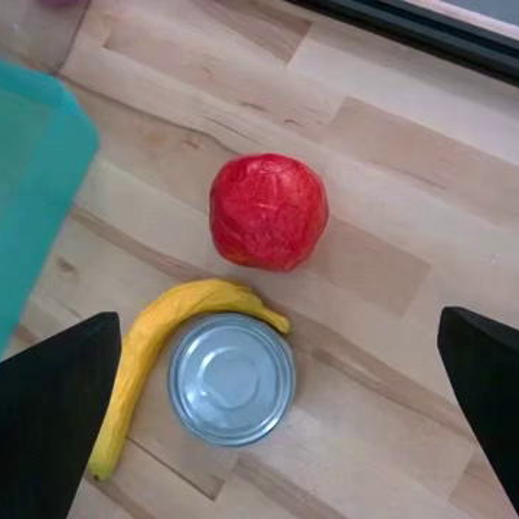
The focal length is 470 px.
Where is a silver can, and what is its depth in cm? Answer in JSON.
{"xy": [231, 365], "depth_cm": 31.3}
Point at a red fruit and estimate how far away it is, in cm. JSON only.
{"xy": [270, 208], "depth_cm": 27.6}
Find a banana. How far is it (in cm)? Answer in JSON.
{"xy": [202, 296], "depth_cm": 32.3}
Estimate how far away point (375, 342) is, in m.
0.321
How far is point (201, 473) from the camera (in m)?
0.333
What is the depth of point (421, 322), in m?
0.317
